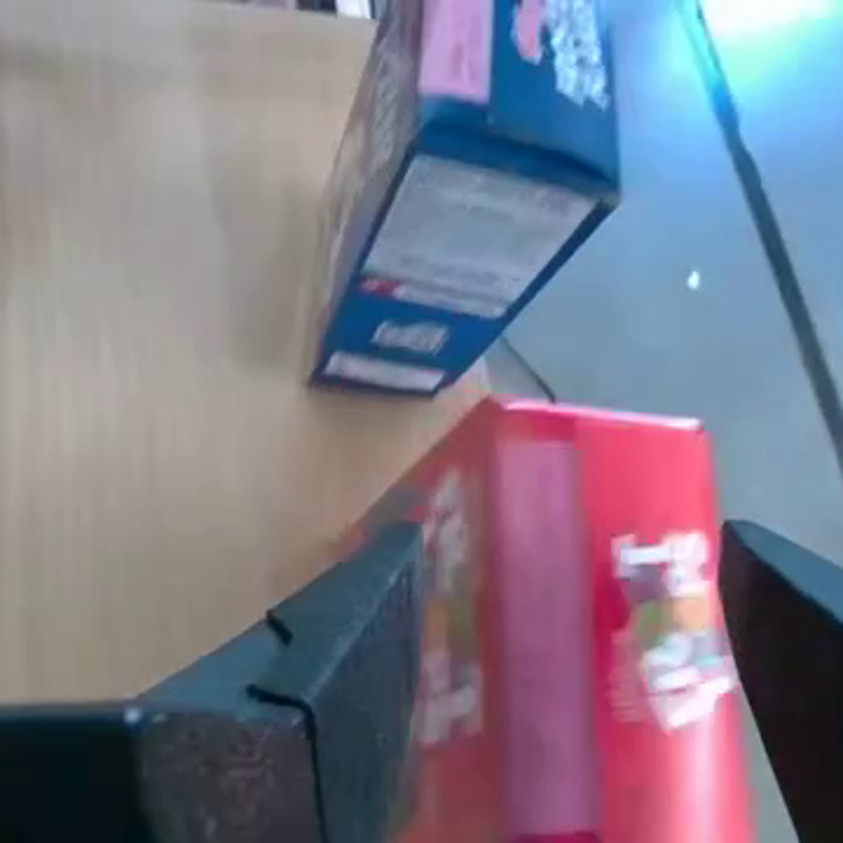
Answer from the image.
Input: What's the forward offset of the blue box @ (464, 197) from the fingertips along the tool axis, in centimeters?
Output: 5.9 cm
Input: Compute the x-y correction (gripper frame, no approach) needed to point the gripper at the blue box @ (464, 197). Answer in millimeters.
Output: 20 mm to the left, 45 mm up
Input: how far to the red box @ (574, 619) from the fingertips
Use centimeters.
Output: 2.3 cm
